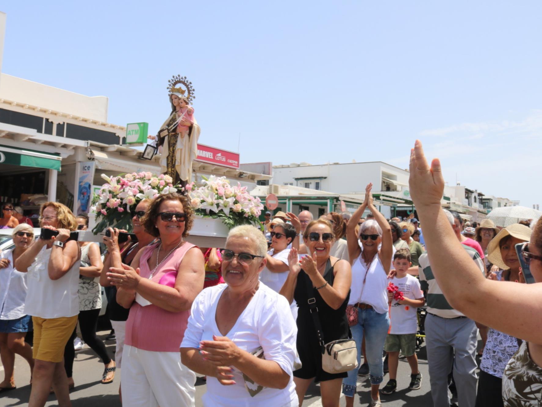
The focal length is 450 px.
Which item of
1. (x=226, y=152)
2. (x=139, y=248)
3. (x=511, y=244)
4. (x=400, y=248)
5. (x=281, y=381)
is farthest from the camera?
(x=226, y=152)

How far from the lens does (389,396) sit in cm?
527

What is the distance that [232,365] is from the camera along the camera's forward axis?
216 centimetres

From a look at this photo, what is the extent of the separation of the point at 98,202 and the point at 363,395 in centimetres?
375

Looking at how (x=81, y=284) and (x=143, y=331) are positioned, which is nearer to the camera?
(x=143, y=331)

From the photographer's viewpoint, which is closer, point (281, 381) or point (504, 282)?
point (504, 282)

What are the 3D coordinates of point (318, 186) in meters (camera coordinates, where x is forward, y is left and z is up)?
(47.24, -5.01, 1.81)

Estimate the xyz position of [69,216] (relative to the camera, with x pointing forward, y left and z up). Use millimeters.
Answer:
(4487, 2005, -124)

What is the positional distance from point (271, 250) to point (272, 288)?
0.87m

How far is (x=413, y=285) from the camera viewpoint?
5.89 meters

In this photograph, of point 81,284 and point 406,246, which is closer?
point 81,284

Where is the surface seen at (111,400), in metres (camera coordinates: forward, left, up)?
(4.96, 1.75, -2.16)

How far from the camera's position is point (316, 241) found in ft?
12.9

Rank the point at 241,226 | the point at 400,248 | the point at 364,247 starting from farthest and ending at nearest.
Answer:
the point at 400,248 > the point at 364,247 > the point at 241,226

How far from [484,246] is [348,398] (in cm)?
491

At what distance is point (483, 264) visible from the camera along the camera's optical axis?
16.2 feet

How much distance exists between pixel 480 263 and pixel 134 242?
3.36 meters

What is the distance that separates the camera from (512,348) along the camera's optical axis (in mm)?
3079

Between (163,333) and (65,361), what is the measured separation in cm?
244

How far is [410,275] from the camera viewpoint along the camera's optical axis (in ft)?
20.3

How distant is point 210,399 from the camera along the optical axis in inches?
92.3

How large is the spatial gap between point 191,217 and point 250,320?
1.51m

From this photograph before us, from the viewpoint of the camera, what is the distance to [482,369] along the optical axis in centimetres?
311
